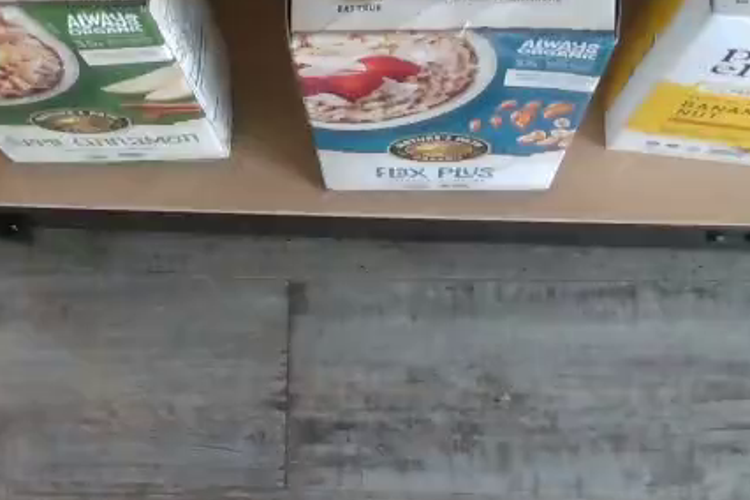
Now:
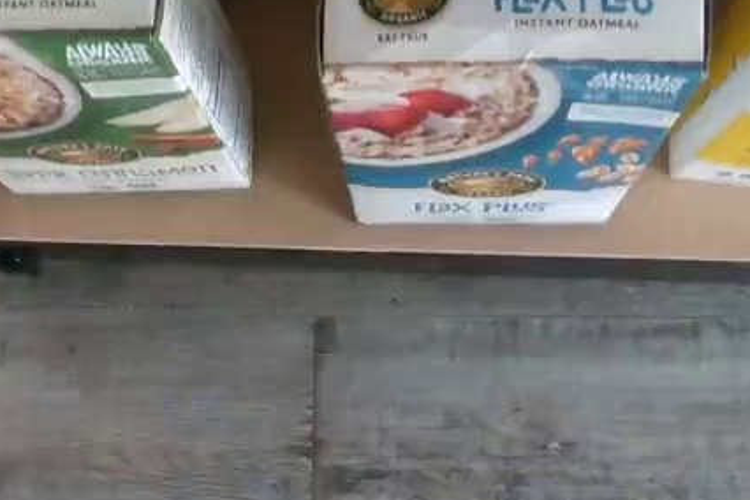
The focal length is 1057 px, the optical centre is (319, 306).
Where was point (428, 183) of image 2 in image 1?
[387, 148]
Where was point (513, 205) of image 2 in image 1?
[464, 170]
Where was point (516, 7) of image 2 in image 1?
out of view
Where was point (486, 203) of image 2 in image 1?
[440, 168]
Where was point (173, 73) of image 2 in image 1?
[161, 42]
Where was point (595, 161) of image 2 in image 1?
[532, 126]
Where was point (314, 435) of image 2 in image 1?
[287, 390]
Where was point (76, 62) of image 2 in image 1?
[76, 30]
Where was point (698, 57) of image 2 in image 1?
[609, 26]
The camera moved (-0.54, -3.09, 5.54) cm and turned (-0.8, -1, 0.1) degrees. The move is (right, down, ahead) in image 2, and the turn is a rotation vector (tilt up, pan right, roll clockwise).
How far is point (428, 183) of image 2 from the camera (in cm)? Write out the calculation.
Same point in image 1: (387, 148)
Lens distortion: small
Without the rotation = (387, 148) rotated by (0.8, 1, -0.1) degrees = (405, 133)
Disparity in y = 133 - 183 = -50 px
Pixels from centre = 133 - 306 = -173 px
Depth = (focal length * move down - pixels from centre * move ahead) / disparity = (1057 * (-3.09) - (-173) * 5.54) / (-50) = (-3266.13 - (-958.42)) / (-50) = -2307.71 / (-50) = 46.2 cm
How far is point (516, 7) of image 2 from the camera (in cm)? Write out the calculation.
Same point in image 1: out of view, so can't triangulate
Estimated depth ≈ 34.2 cm
